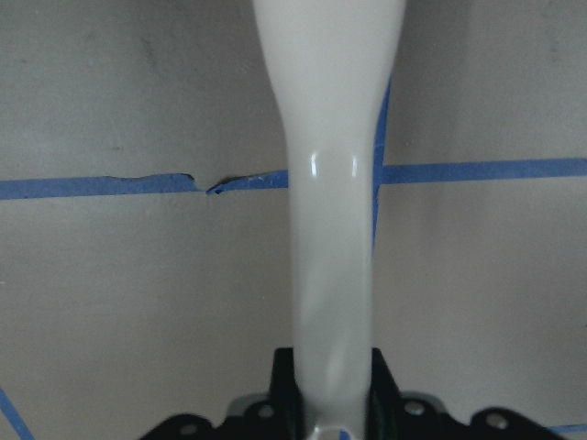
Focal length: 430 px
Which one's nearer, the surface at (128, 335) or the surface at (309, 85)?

the surface at (309, 85)

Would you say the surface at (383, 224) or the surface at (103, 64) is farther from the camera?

the surface at (383, 224)

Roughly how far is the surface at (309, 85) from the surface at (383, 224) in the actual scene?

about 4.7in

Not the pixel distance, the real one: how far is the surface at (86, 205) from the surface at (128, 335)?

about 3.7in

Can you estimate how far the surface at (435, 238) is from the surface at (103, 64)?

about 7.0in

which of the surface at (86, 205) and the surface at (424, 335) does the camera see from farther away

the surface at (424, 335)

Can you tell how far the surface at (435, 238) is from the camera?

about 8.9in

